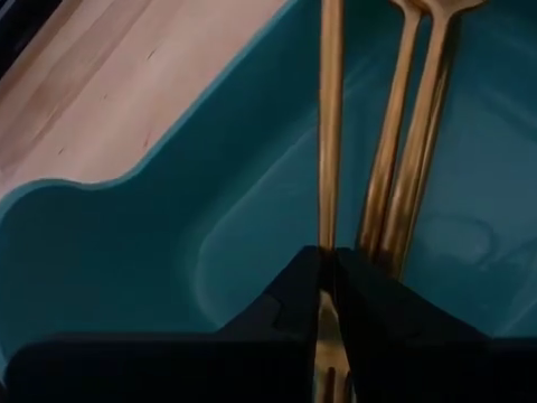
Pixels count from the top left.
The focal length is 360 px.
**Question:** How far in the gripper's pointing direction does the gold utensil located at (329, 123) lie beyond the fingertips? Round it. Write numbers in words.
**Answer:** three centimetres

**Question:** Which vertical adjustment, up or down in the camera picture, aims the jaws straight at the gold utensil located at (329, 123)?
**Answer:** up

